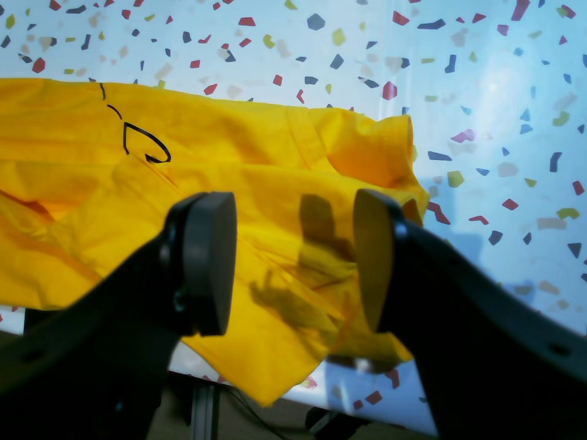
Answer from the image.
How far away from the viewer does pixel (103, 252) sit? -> 24.5 centimetres
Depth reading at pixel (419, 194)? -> 24.0 centimetres
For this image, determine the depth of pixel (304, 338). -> 23.1 centimetres
